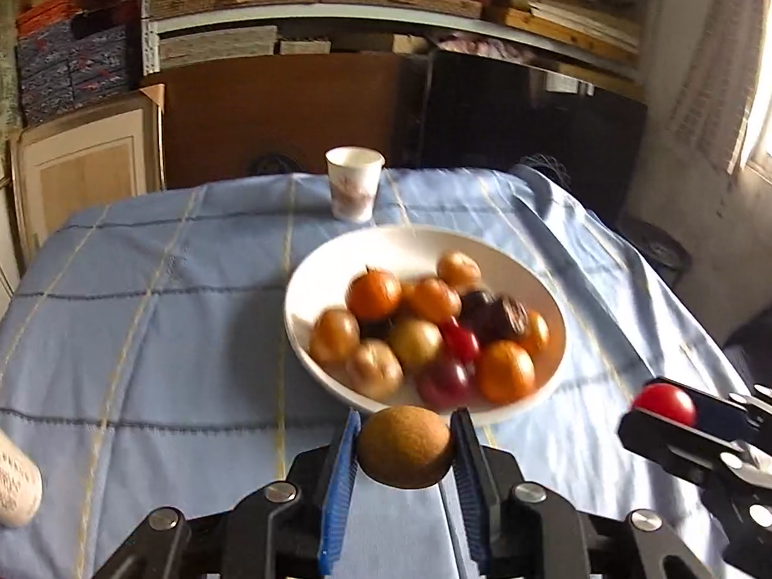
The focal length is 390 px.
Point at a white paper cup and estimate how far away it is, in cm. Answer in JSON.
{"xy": [354, 169], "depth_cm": 44.2}
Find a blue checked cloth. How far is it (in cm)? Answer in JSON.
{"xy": [141, 365], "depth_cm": 28.9}
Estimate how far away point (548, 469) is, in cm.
27.3
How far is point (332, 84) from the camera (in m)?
1.061
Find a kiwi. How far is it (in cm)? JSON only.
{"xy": [403, 445], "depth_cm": 10.9}
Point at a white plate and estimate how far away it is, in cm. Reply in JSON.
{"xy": [407, 251], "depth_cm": 43.0}
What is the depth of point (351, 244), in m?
0.401
